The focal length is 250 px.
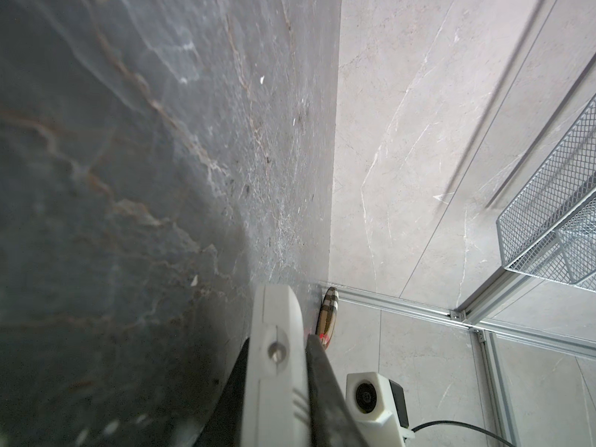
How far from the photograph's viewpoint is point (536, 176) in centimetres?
39.7

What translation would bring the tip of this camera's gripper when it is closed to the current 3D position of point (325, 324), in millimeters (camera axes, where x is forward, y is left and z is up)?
(480, -65, -164)

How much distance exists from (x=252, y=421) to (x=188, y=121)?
0.235ft

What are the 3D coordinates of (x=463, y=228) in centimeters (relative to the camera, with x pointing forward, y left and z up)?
(54.6, -34.3, -0.8)

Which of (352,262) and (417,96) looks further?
(352,262)

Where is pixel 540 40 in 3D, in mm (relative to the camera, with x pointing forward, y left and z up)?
(298, -279, 198)

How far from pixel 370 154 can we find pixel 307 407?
0.445 m

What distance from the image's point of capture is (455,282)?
70.3cm

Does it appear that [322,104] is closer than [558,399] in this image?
Yes

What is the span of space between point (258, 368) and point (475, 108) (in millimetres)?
440

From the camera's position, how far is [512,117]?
1.200ft

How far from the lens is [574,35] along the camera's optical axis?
0.290m

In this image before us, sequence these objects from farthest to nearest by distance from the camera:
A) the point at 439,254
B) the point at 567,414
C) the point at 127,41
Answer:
1. the point at 567,414
2. the point at 439,254
3. the point at 127,41

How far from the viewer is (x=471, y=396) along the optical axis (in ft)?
2.352

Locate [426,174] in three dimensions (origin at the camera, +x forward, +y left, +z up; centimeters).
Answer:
(46.7, -23.1, 8.4)

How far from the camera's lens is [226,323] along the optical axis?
103 millimetres

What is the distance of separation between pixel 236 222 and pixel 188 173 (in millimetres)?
36

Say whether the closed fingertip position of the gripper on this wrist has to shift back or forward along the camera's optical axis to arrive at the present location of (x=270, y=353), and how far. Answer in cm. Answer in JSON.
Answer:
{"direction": "back", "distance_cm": 2.3}

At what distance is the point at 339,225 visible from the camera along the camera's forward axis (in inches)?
24.91

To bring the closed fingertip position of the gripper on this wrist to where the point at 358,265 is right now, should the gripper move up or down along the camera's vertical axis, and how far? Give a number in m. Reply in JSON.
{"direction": "down", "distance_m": 0.066}

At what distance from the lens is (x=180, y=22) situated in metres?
0.055

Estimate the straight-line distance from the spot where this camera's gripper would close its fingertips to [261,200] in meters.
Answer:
0.065

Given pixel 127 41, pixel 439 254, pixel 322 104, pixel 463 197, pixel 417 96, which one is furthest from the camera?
pixel 439 254

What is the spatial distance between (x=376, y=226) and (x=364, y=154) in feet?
0.658

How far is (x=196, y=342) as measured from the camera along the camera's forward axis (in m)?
0.083

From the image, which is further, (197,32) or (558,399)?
(558,399)

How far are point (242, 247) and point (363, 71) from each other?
0.350 m
